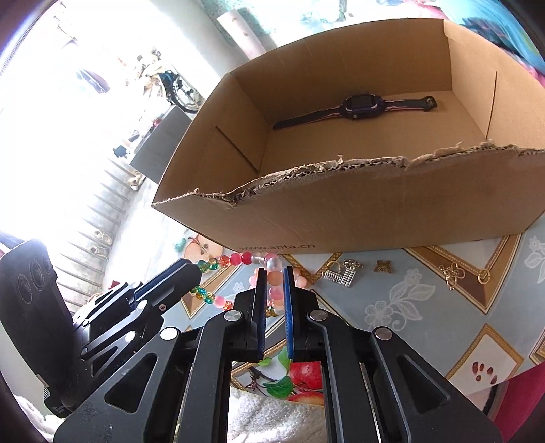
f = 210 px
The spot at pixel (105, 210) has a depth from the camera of 174.2 cm.
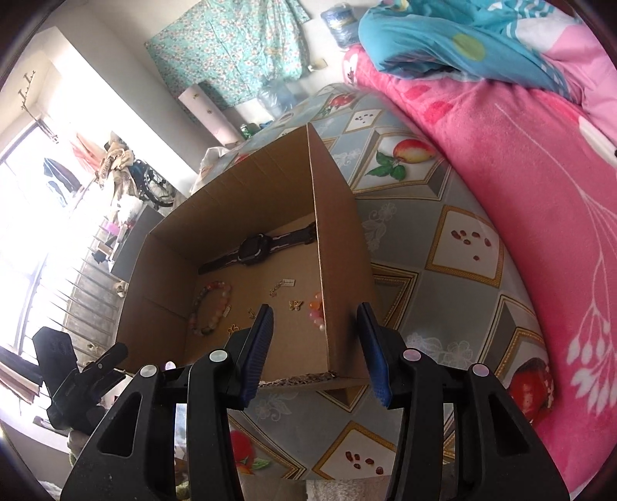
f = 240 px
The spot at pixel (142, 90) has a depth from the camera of 117.5 cm.
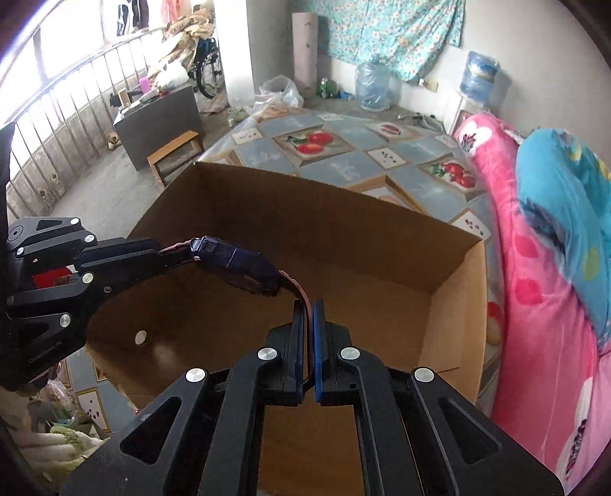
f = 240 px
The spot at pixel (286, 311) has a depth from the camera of 22.1 cm.
